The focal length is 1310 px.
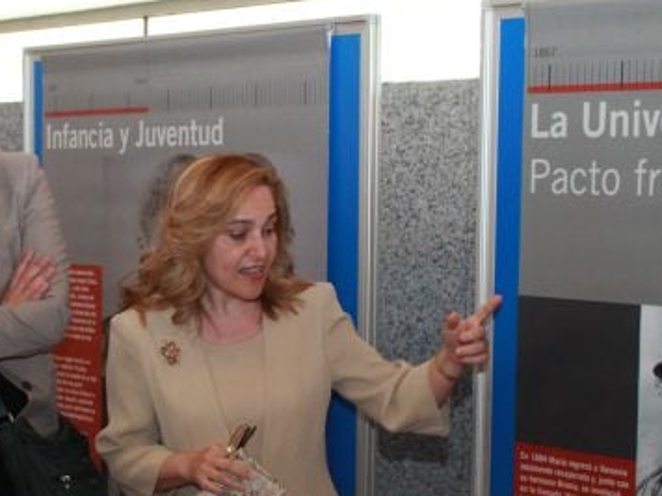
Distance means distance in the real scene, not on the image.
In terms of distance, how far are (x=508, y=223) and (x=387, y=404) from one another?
1.26 feet

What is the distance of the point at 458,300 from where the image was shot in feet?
8.84

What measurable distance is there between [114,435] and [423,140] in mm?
906

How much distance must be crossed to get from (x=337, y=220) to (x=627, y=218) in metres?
0.67

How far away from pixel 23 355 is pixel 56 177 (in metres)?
0.66

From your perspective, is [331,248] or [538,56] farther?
[331,248]

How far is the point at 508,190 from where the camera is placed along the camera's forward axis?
217 cm

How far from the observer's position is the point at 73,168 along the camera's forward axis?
9.90 feet

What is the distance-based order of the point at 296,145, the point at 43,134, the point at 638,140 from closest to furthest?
the point at 638,140, the point at 296,145, the point at 43,134

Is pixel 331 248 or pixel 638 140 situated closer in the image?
pixel 638 140

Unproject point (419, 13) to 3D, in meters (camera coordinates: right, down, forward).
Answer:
(0.18, -0.48, 2.75)

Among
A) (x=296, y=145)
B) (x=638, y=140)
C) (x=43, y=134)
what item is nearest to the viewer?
(x=638, y=140)

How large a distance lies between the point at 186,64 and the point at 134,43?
0.60 ft

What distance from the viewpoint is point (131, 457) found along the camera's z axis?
7.49 ft

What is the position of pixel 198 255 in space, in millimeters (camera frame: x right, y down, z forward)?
(-231, 13, 2278)

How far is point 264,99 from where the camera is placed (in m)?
2.59

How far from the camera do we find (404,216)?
2.76m

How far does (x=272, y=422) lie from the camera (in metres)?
2.26

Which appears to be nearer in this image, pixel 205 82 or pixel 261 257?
pixel 261 257

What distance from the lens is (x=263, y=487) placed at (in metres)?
2.15

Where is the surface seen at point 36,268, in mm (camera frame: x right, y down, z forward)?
(-582, 39, 2559)

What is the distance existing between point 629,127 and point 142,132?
119cm

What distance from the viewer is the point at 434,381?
7.34ft
